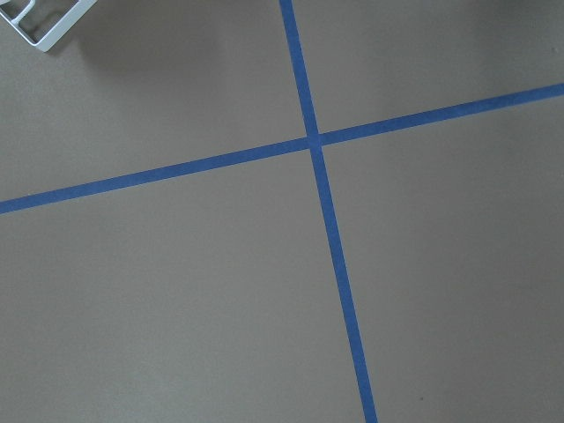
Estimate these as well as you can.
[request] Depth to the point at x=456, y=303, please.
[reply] 340 mm
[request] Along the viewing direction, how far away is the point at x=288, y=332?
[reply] 344 mm
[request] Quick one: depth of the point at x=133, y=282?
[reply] 346 mm
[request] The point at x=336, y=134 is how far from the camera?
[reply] 337 mm
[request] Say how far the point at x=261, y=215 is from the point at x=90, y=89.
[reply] 177 mm
